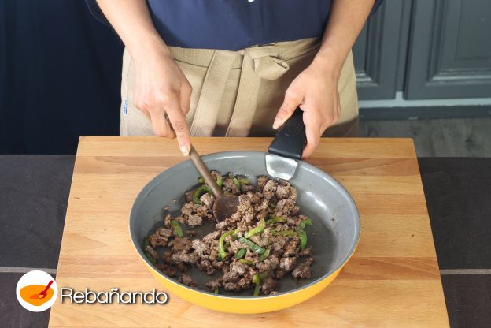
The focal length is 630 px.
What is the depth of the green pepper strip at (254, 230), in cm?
99.7
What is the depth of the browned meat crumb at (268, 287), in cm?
94.3
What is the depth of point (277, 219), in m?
1.046
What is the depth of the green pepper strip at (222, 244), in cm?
98.5
